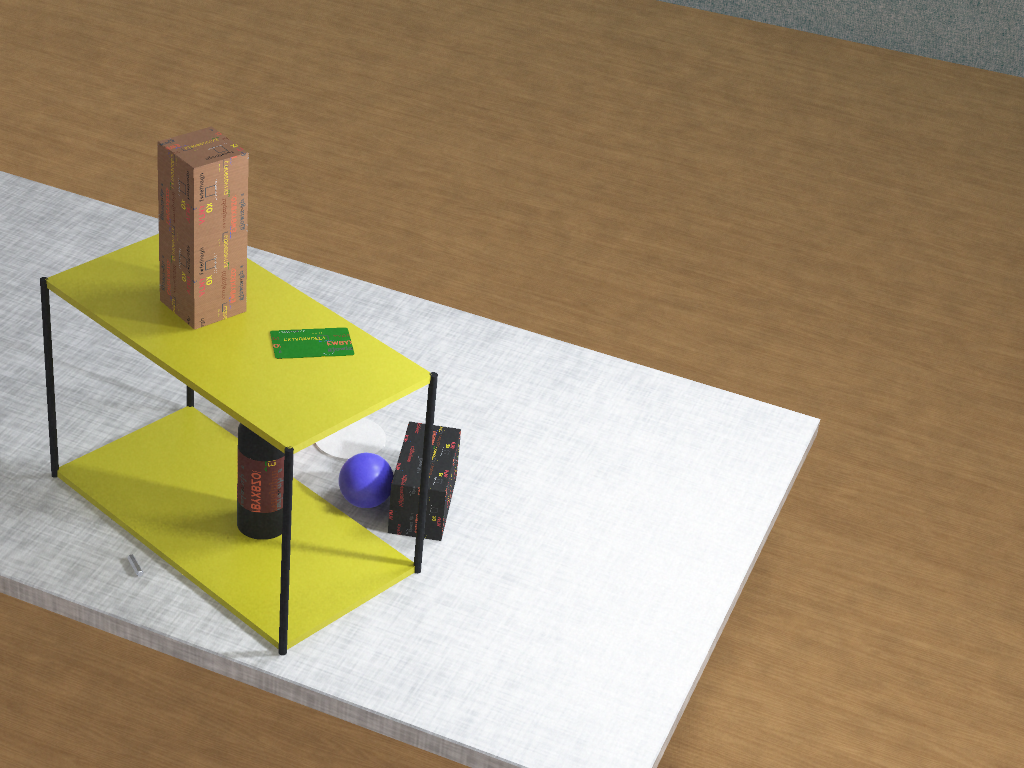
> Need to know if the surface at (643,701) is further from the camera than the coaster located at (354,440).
No
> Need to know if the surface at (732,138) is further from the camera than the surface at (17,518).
Yes
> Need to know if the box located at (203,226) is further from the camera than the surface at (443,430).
No
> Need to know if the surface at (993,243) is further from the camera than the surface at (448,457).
Yes
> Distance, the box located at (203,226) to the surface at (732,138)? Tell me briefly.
Roughly 3.04 m.
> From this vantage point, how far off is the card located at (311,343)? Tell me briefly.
Approximately 2.05 m.
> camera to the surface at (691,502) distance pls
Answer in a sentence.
I'd say 2.34 m.
